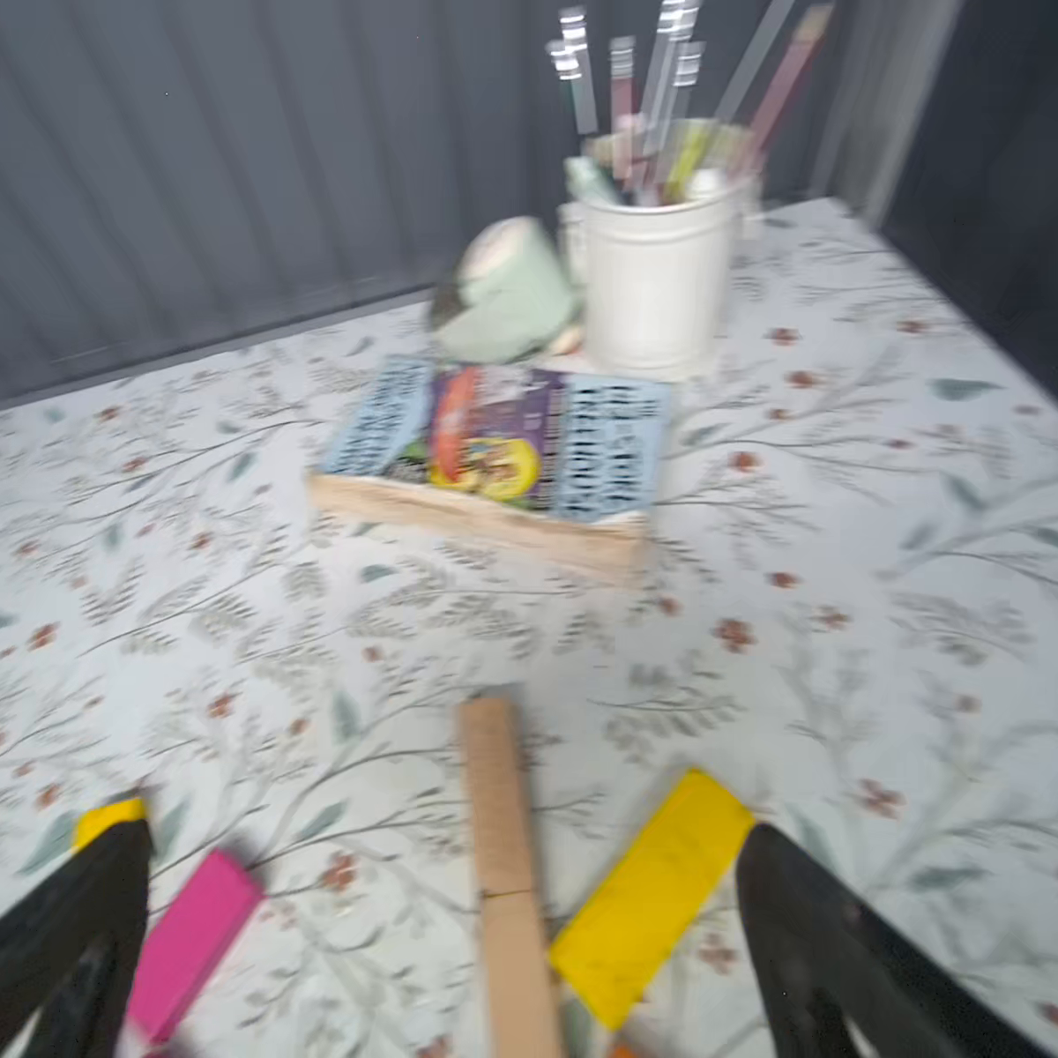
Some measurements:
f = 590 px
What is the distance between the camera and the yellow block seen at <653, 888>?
0.224 m.
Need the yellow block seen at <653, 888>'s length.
I'd say 0.091 m.
